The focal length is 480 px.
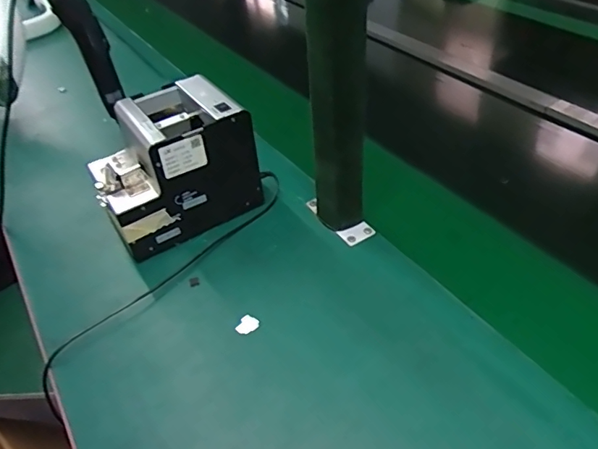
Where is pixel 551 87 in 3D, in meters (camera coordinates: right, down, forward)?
(0.666, -0.362, 1.274)

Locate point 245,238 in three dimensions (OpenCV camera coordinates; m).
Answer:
(-0.067, 0.018, 0.607)

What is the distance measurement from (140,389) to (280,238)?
23.6 centimetres

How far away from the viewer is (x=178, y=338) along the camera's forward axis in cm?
50.3

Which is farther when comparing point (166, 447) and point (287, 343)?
point (287, 343)

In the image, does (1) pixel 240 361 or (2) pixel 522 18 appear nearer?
(1) pixel 240 361

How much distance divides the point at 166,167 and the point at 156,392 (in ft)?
0.770

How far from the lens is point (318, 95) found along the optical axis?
49.4 centimetres

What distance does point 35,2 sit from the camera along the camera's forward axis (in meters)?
1.234

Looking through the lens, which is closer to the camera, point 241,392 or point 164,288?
point 241,392

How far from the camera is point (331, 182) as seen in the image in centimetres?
54.9

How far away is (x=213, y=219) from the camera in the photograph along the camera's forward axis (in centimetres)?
61.5

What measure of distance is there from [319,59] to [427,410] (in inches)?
13.68

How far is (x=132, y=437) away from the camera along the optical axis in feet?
1.435

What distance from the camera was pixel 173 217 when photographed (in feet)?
1.887

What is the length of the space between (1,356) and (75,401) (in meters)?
0.425

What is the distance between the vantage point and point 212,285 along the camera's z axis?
21.88 inches

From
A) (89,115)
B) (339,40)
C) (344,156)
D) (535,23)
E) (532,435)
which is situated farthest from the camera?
(535,23)

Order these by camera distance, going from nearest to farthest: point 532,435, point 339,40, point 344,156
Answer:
point 532,435
point 339,40
point 344,156

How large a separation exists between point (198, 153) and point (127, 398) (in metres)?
0.267

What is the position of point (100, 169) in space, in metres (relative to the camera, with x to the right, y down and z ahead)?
(-0.241, -0.067, 0.585)

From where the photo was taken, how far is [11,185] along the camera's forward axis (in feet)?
2.321

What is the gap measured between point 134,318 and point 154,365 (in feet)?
0.231
